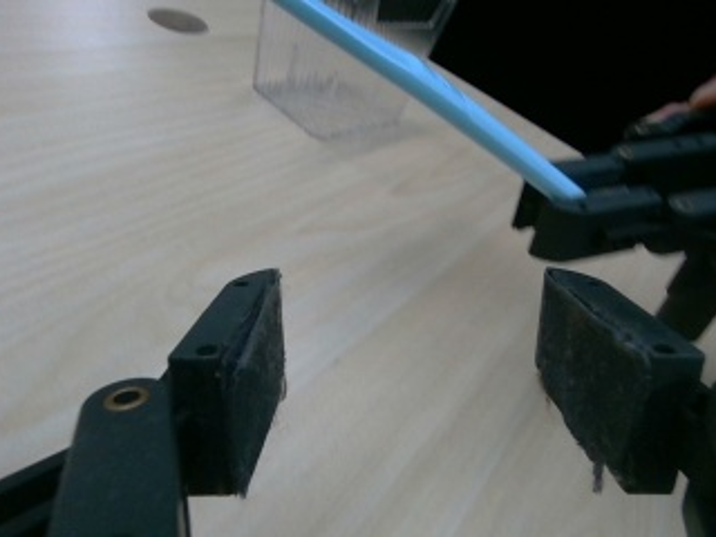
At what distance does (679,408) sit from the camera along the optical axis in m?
0.066

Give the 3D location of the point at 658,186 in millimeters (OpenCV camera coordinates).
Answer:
(116, -31, 182)

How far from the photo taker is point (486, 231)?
334 millimetres

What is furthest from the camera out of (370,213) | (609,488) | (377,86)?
(377,86)

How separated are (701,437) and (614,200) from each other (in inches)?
4.43

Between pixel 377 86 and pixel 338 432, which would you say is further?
pixel 377 86

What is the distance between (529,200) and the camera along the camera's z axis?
174 mm

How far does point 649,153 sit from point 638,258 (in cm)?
23.7

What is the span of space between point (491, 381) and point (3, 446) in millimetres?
194

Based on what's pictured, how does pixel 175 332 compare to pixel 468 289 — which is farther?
pixel 468 289

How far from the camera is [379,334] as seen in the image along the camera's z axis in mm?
234

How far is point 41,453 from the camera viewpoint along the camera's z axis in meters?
0.153

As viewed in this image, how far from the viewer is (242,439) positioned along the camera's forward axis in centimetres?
7.4

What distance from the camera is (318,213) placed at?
0.288 meters

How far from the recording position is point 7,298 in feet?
0.612

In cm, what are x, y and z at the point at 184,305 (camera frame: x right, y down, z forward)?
(-7.4, 1.6, 21.0)

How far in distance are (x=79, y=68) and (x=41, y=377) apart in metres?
0.234
